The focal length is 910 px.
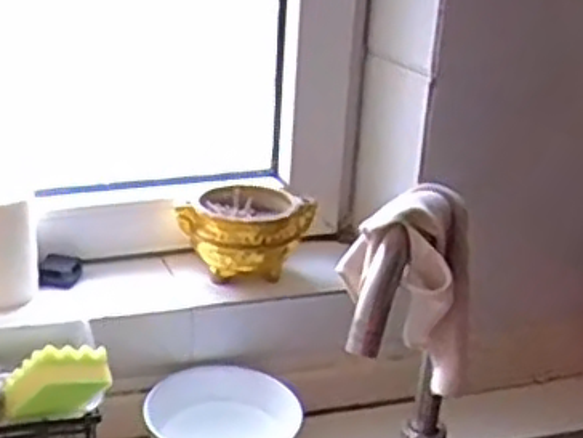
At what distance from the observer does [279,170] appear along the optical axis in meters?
1.025

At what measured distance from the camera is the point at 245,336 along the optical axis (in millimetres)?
935

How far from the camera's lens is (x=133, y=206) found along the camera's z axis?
3.031ft

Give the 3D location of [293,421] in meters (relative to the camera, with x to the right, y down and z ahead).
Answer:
(0.002, 0.193, 0.868)

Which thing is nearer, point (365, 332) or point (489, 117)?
point (365, 332)

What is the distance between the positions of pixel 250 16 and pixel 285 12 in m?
0.136

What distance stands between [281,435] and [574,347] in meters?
0.378

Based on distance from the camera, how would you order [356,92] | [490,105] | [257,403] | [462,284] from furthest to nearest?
[490,105]
[356,92]
[257,403]
[462,284]

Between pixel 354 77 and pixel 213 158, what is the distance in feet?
1.255

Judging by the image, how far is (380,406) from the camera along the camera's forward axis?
3.197ft

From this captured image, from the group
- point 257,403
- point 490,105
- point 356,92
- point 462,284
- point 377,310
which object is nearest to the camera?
point 377,310

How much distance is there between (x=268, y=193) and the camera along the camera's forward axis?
965mm

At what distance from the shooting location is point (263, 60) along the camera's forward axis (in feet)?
3.778

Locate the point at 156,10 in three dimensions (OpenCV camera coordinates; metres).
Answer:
(-0.177, -0.273, 1.184)

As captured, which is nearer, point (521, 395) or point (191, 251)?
point (191, 251)

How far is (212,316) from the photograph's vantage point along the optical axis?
2.970 ft

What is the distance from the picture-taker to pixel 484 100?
1.131 m

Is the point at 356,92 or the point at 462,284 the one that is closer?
the point at 462,284

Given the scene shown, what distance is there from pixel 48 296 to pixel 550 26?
1.885 feet

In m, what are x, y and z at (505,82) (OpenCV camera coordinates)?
(0.244, -0.157, 1.084)

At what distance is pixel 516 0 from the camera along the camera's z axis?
0.910 m

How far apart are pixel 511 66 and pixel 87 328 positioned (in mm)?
549

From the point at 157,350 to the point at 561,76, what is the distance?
1.730 ft
